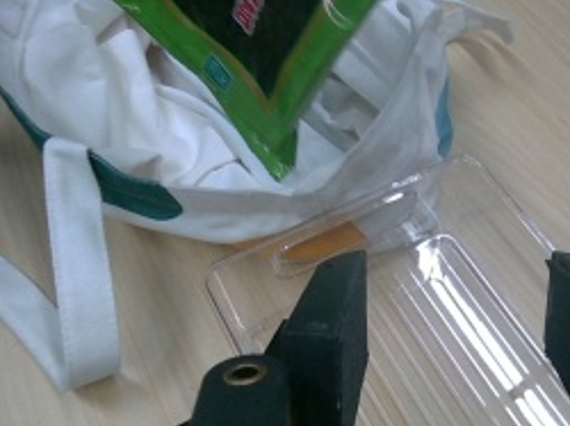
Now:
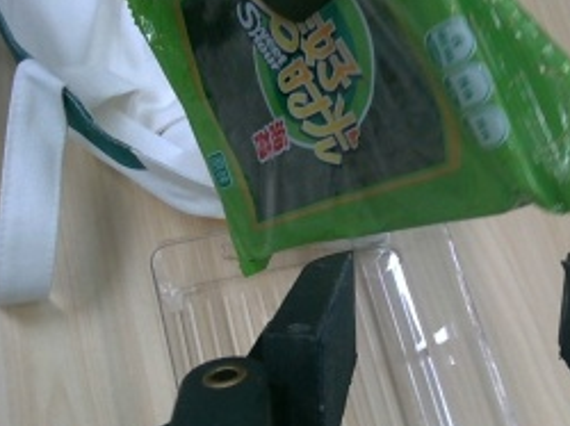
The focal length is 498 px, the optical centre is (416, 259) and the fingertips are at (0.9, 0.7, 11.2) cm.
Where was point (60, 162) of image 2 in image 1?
[102, 229]
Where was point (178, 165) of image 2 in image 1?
[208, 183]
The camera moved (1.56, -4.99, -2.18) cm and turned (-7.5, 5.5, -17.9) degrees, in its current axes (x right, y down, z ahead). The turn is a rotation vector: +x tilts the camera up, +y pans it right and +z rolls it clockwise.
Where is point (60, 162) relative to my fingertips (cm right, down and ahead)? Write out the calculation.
Match in image 1: (102, 229)
Lens distortion: small
With the camera's turn undone = (102, 229) rotated by (7.5, -5.5, 17.9) degrees = (58, 46)
Shift in y = 46 − 162 = -116 px
Pixels from centre = 46 − 259 = -213 px
Depth = (focal length × move down − pixels from centre × move ahead) ÷ shift = (498 × (-4.99) − (-213) × (-2.18)) ÷ (-116) = (-2485.02 − 464.34) ÷ (-116) = -2949.36 ÷ (-116) = 25.4 cm
Right of the camera ≈ -18.4 cm
Down from the camera ≈ -5.0 cm
From the fingertips = (right, down, depth) − fingertips = (-18.4, -5.0, 25.4) − (0.9, 0.7, 11.2) = (-19.3, -5.7, 14.2) cm
Between the fingers? no
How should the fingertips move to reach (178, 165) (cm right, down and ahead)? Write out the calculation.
Match in image 1: (208, 183)
Lens distortion: small
With the camera's turn undone = (208, 183) rotated by (7.5, -5.5, 17.9) degrees = (188, 36)
Shift in y = 36 − 165 = -129 px
Pixels from centre = 36 − 259 = -223 px
Depth = (focal length × move down − pixels from centre × move ahead) ÷ shift = (498 × (-4.99) − (-223) × (-2.18)) ÷ (-129) = (-2485.02 − 486.14) ÷ (-129) = -2971.16 ÷ (-129) = 23.0 cm
Right of the camera = (x − centre x) × depth ÷ focal length = (178 − 416) × 23.0 ÷ 498 = -11.0 cm
Down from the camera = (y − centre y) × depth ÷ focal length = (165 − 259) × 23.0 ÷ 498 = -4.3 cm
From the fingertips = (right, down, depth) − fingertips = (-11.0, -4.3, 23.0) − (0.9, 0.7, 11.2) = (-11.9, -5.0, 11.8) cm
Between the fingers? no
